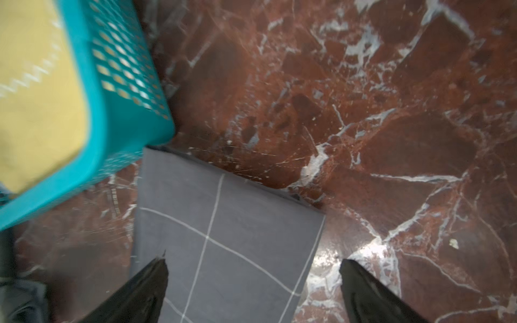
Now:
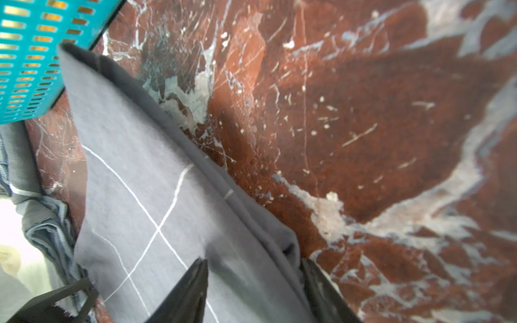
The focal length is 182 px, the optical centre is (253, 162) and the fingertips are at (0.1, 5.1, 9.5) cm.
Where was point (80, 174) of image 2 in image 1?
[71, 256]
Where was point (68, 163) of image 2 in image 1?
[58, 248]
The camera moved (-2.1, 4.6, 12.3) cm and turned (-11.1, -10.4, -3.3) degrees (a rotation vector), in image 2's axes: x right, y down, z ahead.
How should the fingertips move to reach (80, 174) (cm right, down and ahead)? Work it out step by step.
Match in image 1: (71, 256)
Lens distortion: small
With the camera's turn undone = (71, 256) rotated by (11.1, 10.4, 3.3) degrees = (133, 198)
Disparity in x = 133 − 80 = 53 px
Pixels from centre = 133 − 253 = -120 px
Depth = (focal length × move right − pixels from centre × move ahead) ÷ disparity = (182 × (-2.1) − (-120) × 12.3) ÷ 53 = (-382.2 − (-1476)) ÷ 53 = 1093.8 ÷ 53 = 20.6 cm
Right of the camera = (x − centre x) × depth ÷ focal length = (80 − 253) × 20.6 ÷ 182 = -19.6 cm
Down from the camera = (y − centre y) × depth ÷ focal length = (174 − 162) × 20.6 ÷ 182 = 1.4 cm
From the fingertips = (right, down, depth) − fingertips = (-19.6, 1.4, 20.6) − (0.1, 5.1, 9.5) = (-19.7, -3.7, 11.1) cm
Is that point where the fingertips would close? no
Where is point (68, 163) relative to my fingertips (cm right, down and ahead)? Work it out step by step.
Match in image 1: (58, 248)
Lens distortion: small
With the camera's turn undone = (58, 248) rotated by (11.1, 10.4, 3.3) degrees = (123, 191)
Disparity in x = 123 − 68 = 55 px
Pixels from centre = 123 − 253 = -130 px
Depth = (focal length × move right − pixels from centre × move ahead) ÷ disparity = (182 × (-2.1) − (-130) × 12.3) ÷ 55 = (-382.2 − (-1599)) ÷ 55 = 1216.8 ÷ 55 = 22.1 cm
Right of the camera = (x − centre x) × depth ÷ focal length = (68 − 253) × 22.1 ÷ 182 = -22.5 cm
Down from the camera = (y − centre y) × depth ÷ focal length = (163 − 162) × 22.1 ÷ 182 = 0.1 cm
From the fingertips = (right, down, depth) − fingertips = (-22.5, 0.1, 22.1) − (0.1, 5.1, 9.5) = (-22.6, -5.0, 12.6) cm
Is that point where the fingertips would close? no
